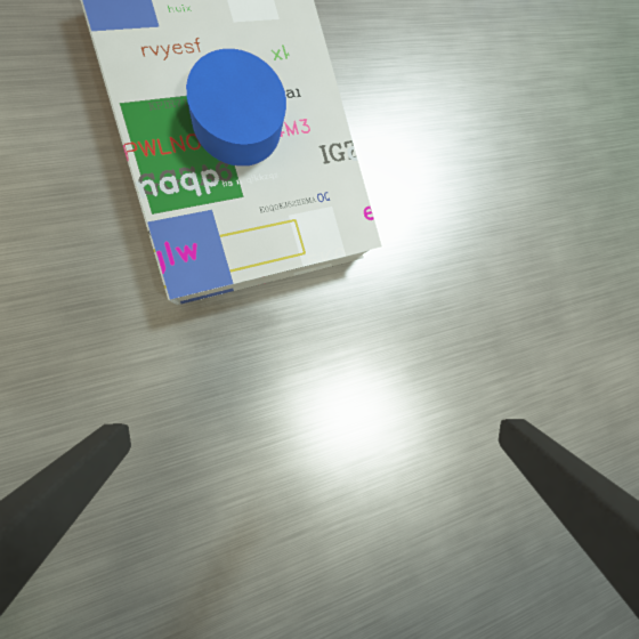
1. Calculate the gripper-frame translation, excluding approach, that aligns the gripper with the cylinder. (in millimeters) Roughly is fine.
39 mm left and 118 mm up in the end effector's frame.
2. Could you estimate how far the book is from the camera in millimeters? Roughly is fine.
The book sits about 191 mm away.
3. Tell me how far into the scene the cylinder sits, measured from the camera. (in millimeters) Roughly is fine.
Roughly 174 mm from the viewpoint.
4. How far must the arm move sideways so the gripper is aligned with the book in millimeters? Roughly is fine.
Best guess: 59 mm left.
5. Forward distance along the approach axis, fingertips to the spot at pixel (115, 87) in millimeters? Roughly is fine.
120 mm ahead.
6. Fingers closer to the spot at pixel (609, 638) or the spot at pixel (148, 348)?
Nearer: the spot at pixel (148, 348)
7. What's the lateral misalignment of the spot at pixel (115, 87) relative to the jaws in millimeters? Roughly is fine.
Roughly 105 mm left for the spot at pixel (115, 87).
